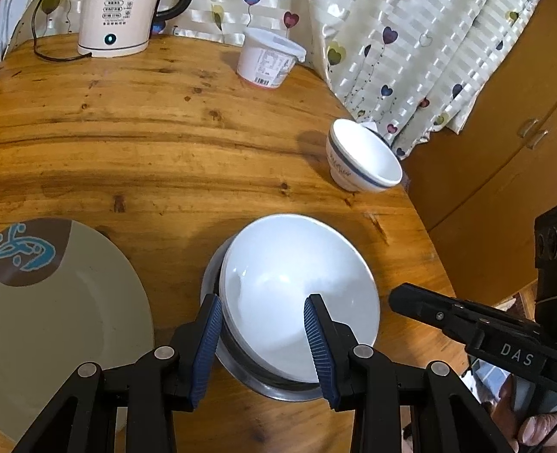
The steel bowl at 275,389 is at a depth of 12.9 centimetres.
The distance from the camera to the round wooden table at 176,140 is 26.5 centimetres.
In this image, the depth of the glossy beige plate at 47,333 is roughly 10.3 centimetres.
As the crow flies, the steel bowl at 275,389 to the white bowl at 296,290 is 6.6 centimetres.
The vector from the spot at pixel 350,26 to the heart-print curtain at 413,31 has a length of 28.5 centimetres.
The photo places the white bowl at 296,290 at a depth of 16.9 centimetres.
